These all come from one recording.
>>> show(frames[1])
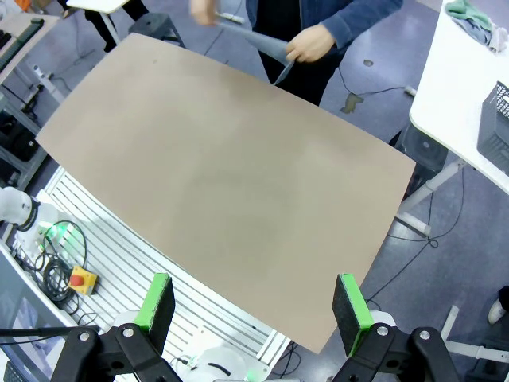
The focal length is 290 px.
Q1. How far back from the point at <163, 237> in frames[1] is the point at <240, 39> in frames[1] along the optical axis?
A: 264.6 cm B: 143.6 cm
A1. B

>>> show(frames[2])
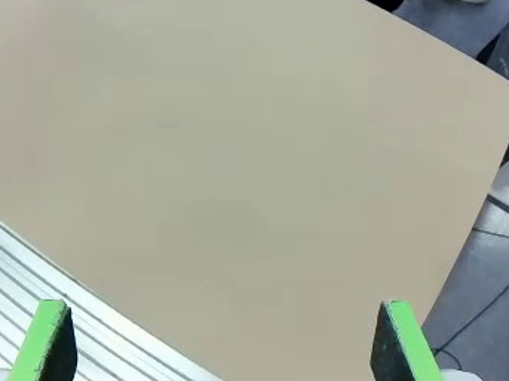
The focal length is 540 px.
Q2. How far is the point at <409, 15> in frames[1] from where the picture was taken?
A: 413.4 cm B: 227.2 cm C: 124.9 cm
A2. B

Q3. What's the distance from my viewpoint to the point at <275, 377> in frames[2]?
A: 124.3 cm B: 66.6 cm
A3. B

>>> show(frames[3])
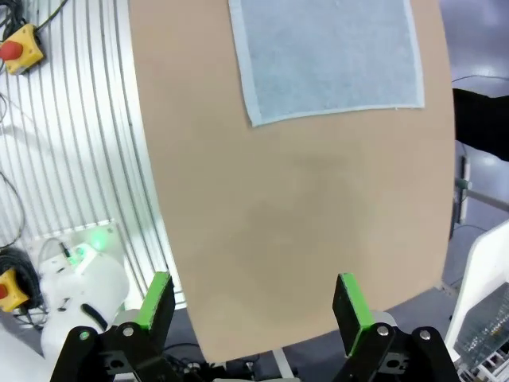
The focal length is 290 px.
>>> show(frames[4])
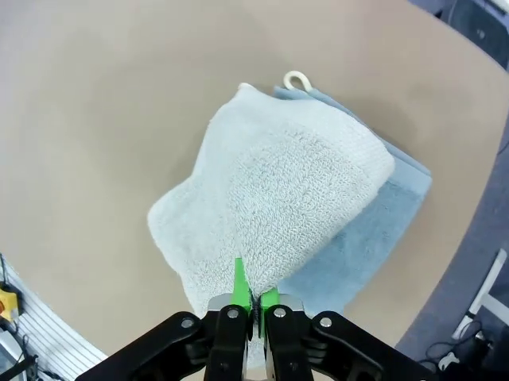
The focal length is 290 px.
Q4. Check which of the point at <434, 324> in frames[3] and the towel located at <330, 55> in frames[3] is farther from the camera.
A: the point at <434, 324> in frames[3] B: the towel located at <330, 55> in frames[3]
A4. A

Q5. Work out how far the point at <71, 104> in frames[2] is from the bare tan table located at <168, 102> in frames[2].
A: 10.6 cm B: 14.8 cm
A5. B

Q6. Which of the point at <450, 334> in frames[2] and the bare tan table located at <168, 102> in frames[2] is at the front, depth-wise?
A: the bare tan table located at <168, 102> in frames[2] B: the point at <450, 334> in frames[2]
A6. A

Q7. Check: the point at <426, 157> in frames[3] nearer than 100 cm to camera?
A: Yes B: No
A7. A

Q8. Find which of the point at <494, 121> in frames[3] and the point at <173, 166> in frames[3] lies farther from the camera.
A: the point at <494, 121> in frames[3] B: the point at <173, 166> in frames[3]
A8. A

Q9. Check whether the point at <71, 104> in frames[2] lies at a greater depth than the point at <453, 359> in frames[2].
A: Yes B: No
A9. B

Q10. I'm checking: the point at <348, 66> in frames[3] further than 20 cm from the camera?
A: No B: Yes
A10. B

